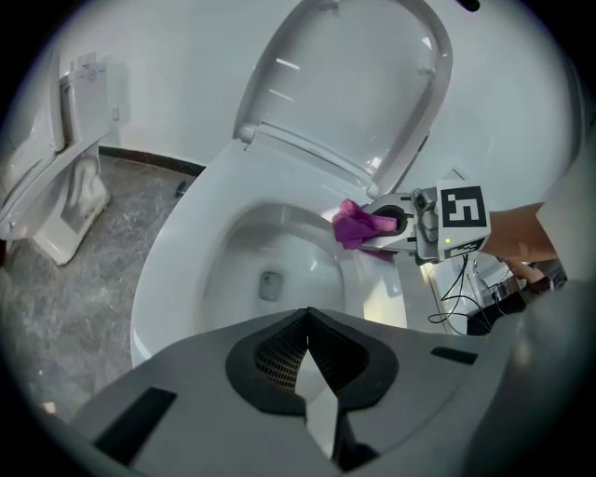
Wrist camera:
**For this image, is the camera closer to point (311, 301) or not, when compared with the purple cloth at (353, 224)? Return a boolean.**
False

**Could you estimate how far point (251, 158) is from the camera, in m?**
Its depth is about 0.238 metres.

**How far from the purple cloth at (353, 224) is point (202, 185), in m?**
About 0.219 metres.

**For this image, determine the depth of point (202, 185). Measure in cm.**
About 16.4 centimetres.

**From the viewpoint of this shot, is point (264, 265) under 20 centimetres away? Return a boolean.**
False

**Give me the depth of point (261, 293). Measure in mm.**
421 millimetres, roughly.

